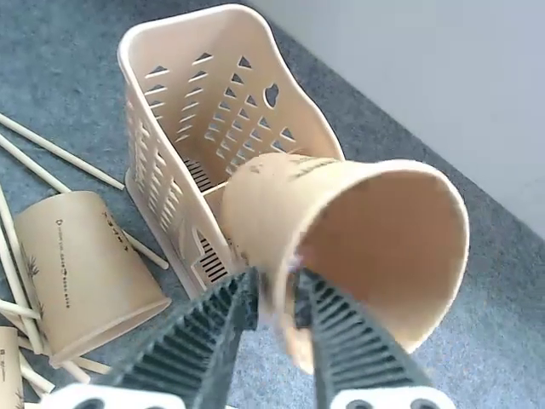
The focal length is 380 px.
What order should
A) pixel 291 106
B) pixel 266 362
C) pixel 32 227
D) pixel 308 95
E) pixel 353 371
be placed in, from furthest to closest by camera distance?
1. pixel 308 95
2. pixel 266 362
3. pixel 32 227
4. pixel 291 106
5. pixel 353 371

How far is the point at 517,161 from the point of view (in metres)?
0.395

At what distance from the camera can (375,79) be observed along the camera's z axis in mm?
400

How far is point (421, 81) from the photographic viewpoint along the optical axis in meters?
0.376

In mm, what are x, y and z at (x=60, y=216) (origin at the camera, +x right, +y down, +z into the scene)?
(-130, 6, 227)

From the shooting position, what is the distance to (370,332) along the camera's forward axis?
95 millimetres

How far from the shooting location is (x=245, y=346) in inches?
11.85

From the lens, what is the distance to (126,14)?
1.123 ft

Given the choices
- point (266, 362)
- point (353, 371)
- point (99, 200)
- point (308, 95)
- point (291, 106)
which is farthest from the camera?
point (308, 95)

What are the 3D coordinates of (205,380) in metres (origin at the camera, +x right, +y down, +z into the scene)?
(-0.016, 0.038, 0.082)

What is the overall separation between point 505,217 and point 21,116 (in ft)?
1.616

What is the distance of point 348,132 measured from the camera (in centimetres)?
40.1

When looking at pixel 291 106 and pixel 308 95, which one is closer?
pixel 291 106

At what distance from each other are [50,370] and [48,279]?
0.076 metres

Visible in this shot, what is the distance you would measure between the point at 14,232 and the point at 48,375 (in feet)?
0.318

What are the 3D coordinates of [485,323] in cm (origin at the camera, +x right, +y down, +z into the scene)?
(21.1, 12.2, 39.9)

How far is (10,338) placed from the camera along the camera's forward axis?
0.682ft

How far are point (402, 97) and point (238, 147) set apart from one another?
217 mm

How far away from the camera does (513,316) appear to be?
0.416 m

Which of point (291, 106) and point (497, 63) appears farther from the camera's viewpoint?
point (497, 63)

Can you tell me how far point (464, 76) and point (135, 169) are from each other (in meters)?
0.295

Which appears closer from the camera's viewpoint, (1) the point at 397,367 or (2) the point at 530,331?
(1) the point at 397,367

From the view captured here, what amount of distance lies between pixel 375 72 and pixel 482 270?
24.0 centimetres
